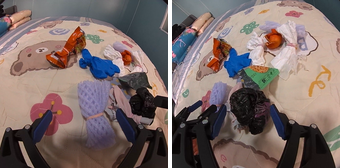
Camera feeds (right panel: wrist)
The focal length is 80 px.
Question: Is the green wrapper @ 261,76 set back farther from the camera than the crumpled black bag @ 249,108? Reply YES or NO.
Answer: YES

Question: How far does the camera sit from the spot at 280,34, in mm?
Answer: approx. 197 mm

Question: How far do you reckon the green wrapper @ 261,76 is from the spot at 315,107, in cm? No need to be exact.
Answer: approx. 12 cm

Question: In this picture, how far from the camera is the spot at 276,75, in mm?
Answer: approx. 175 mm

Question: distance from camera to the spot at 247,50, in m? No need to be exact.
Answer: approx. 0.26 m

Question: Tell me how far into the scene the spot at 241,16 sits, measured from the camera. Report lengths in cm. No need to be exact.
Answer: approx. 41 cm

